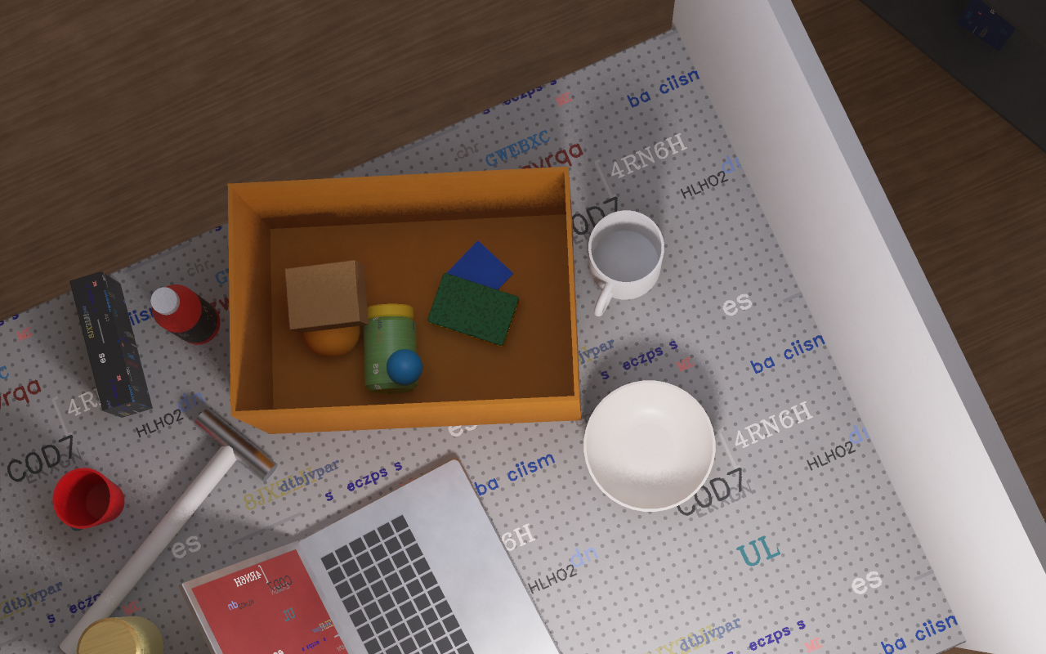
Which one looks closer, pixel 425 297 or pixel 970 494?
pixel 970 494

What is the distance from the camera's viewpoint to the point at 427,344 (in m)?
2.04

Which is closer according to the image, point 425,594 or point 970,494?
point 970,494

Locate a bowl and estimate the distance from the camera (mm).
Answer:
(649, 445), 2007 mm

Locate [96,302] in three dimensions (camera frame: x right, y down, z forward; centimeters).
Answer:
(-50.7, -3.0, 198.4)

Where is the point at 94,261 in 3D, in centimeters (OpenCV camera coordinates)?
(-70.7, -10.8, 274.8)

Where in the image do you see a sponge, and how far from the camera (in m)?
(473, 311), 2.010 m

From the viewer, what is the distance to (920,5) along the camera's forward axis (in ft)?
8.99

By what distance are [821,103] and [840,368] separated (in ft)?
1.69

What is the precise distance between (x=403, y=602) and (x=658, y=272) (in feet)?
1.63

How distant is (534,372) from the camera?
202.8cm

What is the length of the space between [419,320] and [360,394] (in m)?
0.12

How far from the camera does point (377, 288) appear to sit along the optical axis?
205.3 centimetres

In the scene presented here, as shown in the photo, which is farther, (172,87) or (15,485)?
(172,87)

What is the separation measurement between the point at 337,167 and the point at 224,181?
19.0 centimetres

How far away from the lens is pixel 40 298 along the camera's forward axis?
2.74 metres

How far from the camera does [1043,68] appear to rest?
271.5 cm

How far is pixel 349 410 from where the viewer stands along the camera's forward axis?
1.81 meters

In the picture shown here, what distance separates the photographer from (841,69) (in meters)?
2.74
